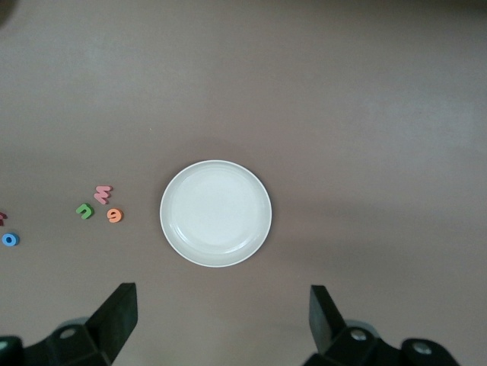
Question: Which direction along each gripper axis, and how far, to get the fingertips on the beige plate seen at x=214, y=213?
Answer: 4.2 centimetres to the left, 3.8 centimetres down, 38.0 centimetres forward.

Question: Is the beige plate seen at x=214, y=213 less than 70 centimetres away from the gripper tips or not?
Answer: Yes.

